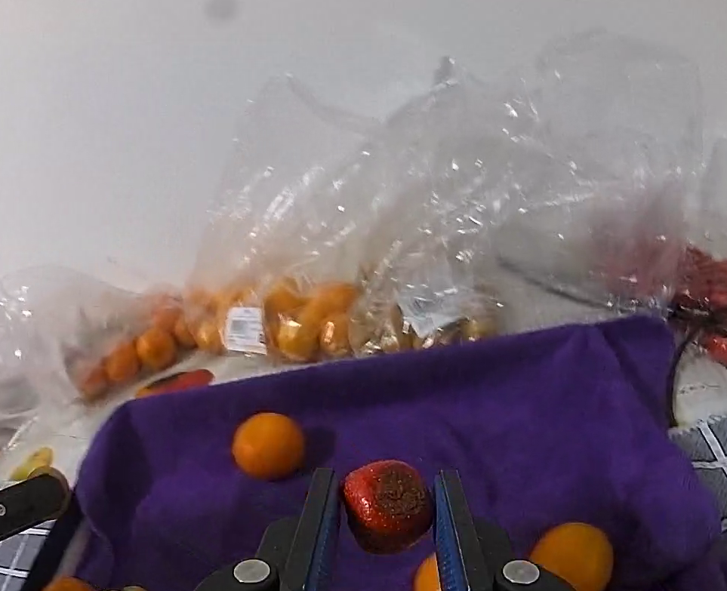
viewer distance to the red strawberry-like fruit @ [387, 506] (centimeters) = 10.1
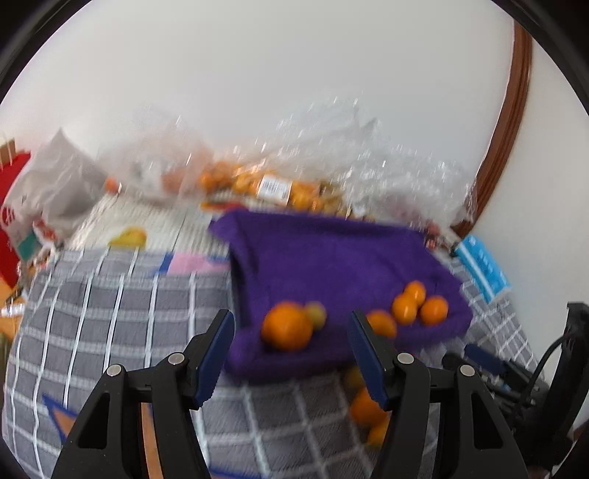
viewer distance to the blue tissue pack @ [482, 267] (centimeters) = 35.0
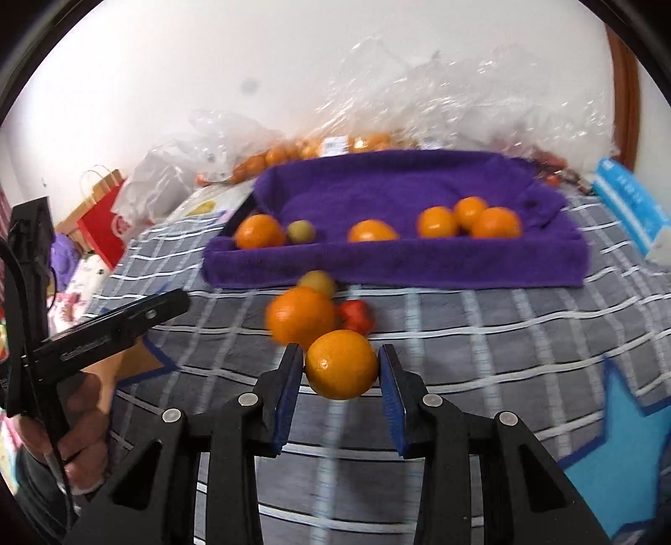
viewer distance to the purple towel-lined tray @ [394, 268] (centimeters) = 17.6
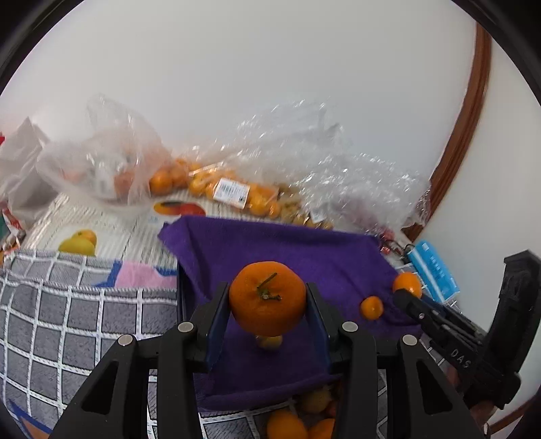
viewer distance to the purple cloth @ [304, 250] (centimeters) = 31.6
